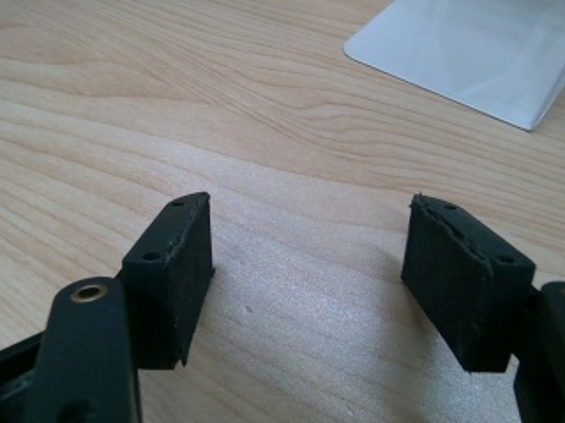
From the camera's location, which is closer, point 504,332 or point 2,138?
point 504,332

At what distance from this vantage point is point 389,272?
0.357ft

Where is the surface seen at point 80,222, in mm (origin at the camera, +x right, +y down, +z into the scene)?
(-62, 4, 116)

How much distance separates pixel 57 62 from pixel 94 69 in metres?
0.018

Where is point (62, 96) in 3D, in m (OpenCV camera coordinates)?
(-0.087, -0.046, 0.150)

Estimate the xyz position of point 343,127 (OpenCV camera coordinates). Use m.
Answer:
(0.023, -0.031, 0.143)

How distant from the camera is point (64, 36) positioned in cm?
17.4

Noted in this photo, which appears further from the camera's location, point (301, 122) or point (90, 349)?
point (301, 122)

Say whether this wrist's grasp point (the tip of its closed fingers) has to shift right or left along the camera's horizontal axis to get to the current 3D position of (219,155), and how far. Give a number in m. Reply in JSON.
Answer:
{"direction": "left", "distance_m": 0.029}

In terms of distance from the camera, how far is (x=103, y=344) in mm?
52

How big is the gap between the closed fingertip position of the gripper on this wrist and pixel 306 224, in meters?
0.005

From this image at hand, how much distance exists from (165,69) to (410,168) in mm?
108

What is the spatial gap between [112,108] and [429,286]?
128 millimetres

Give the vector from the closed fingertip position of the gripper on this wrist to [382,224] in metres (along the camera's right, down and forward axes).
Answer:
(0.023, -0.002, 0.005)

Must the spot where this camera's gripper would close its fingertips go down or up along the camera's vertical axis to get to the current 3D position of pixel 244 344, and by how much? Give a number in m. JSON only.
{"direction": "down", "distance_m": 0.027}

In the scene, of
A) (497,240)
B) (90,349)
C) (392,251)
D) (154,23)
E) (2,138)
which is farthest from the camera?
(154,23)

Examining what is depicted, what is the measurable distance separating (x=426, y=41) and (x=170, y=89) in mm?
117

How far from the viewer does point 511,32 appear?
7.12 inches

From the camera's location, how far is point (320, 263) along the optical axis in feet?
0.360

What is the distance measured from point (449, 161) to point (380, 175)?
26 mm

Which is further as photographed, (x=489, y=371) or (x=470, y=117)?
(x=470, y=117)

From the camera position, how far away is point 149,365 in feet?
0.234

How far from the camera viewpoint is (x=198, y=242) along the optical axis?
8.4cm

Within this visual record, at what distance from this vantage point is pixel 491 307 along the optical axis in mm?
66

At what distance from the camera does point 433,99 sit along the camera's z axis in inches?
6.02

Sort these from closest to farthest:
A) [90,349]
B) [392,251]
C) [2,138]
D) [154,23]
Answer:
1. [90,349]
2. [392,251]
3. [2,138]
4. [154,23]
